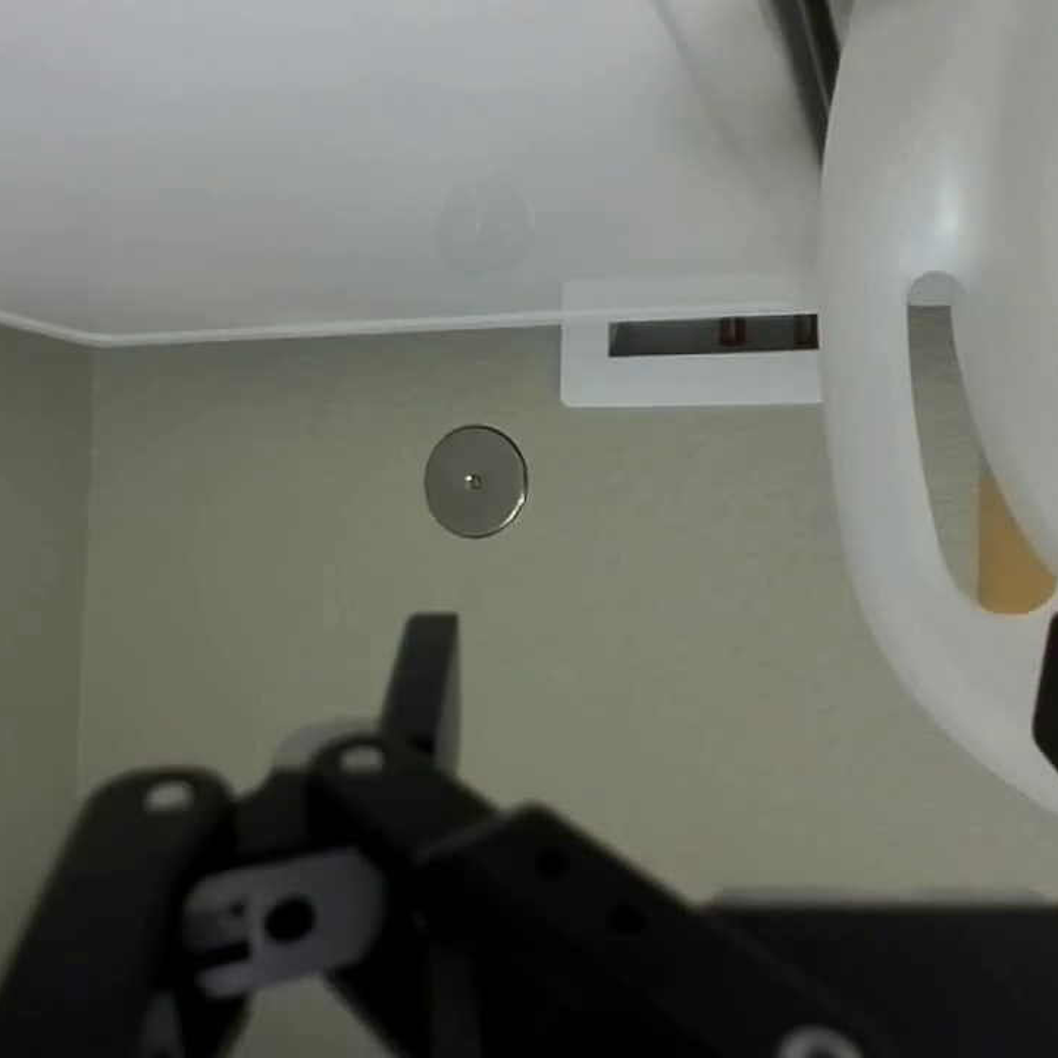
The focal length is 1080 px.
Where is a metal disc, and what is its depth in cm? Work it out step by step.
Pixel: (472, 472)
Edges: (476, 426), (476, 537)
Apparent size = 537 - 426 = 111 px
Actual size: about 9.6 cm
Distance from the camera = focal length * actual size / apparent size = 1080 * 9.6 / 111 = 93.4 cm
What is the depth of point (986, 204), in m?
0.244
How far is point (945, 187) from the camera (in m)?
0.248
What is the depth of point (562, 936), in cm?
8.3
